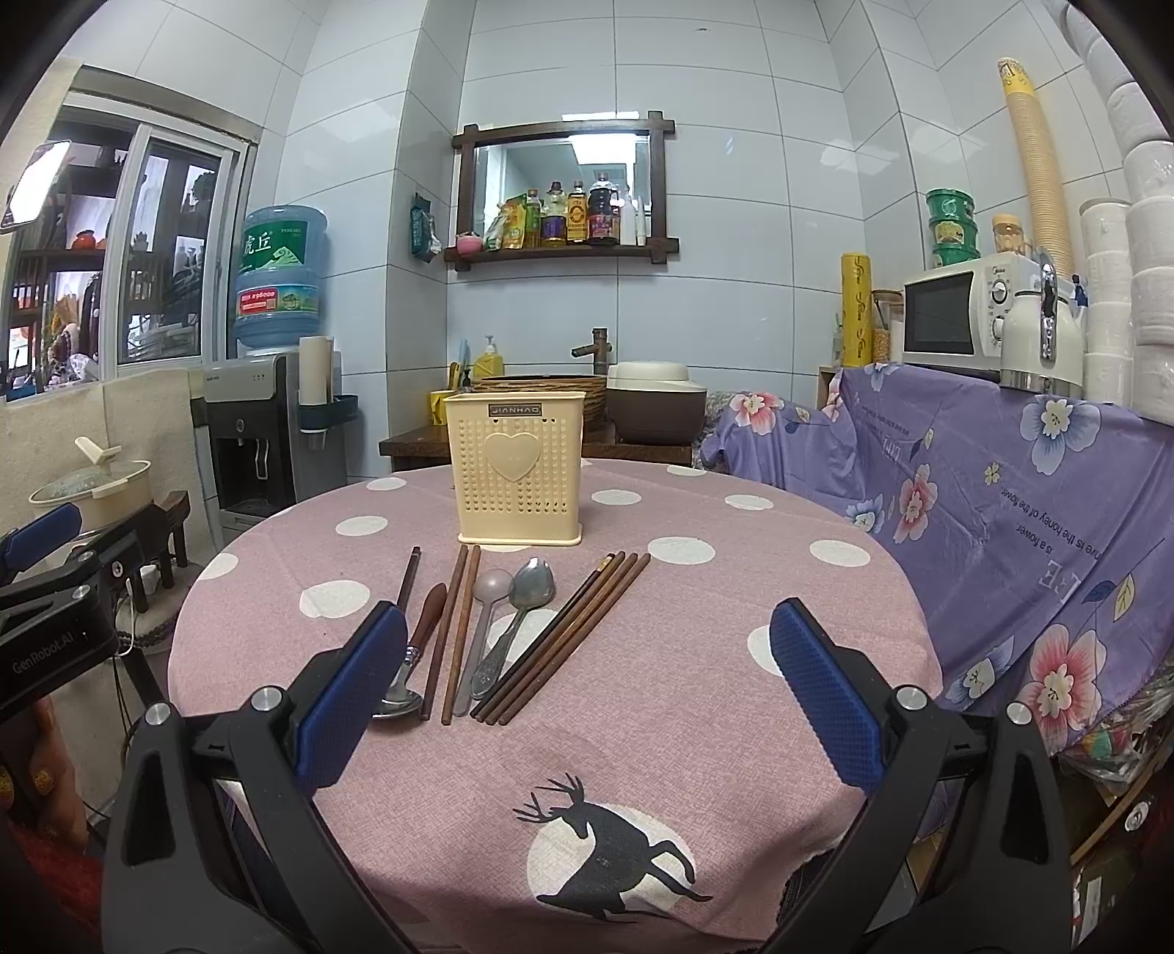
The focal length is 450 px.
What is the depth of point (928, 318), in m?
0.82
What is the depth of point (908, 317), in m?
0.91
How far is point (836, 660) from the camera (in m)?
0.08
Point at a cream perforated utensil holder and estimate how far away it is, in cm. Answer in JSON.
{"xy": [519, 469], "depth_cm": 44.9}
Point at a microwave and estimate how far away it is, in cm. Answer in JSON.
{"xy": [953, 316], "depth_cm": 72.1}
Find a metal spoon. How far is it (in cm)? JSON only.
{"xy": [513, 623], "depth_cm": 31.9}
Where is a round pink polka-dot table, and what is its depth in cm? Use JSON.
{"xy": [733, 586], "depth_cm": 37.4}
